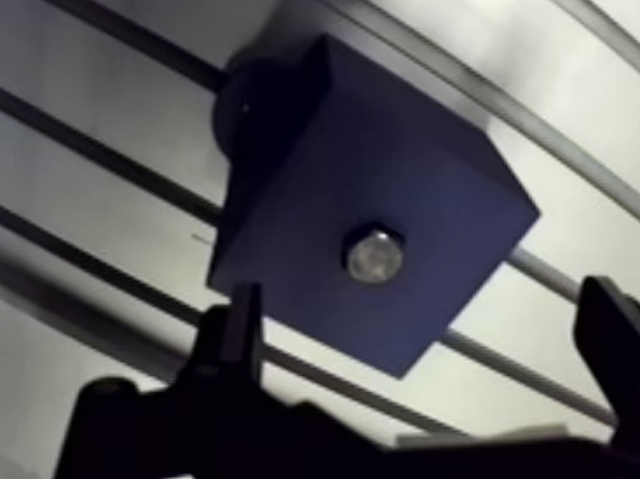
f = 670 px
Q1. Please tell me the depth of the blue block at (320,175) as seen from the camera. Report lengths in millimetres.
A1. 184 mm

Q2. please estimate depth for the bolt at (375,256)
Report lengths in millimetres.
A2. 193 mm

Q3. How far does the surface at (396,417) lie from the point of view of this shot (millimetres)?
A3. 329 mm

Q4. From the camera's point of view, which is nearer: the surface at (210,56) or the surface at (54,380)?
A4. the surface at (210,56)

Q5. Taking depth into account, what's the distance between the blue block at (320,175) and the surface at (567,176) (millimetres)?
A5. 130 mm

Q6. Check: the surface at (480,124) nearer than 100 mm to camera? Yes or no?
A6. no

